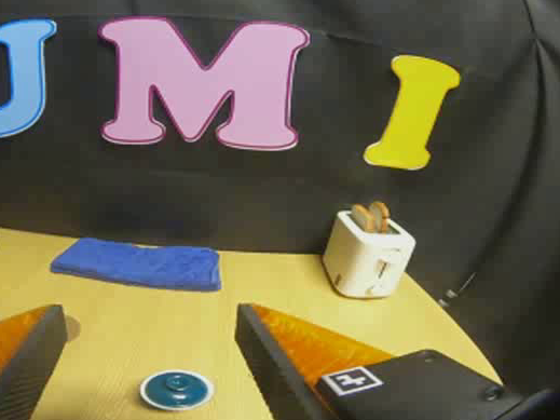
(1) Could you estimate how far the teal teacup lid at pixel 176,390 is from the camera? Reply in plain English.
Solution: About 38.3 centimetres from the camera.
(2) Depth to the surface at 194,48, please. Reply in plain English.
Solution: Close to 57.3 centimetres.
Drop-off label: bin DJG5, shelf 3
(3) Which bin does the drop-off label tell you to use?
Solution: Bin DJG5
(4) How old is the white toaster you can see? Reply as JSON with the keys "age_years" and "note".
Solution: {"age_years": null, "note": "I can't tell the toaster's age from the photo."}
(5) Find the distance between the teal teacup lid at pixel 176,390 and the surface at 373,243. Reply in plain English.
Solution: Around 46.1 centimetres, point to point.
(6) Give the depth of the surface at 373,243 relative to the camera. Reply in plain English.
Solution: 67.3 centimetres from the camera.
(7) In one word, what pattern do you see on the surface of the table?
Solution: Woodgrain
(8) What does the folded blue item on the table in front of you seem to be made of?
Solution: It seems to be made of soft cloth, like a towel.
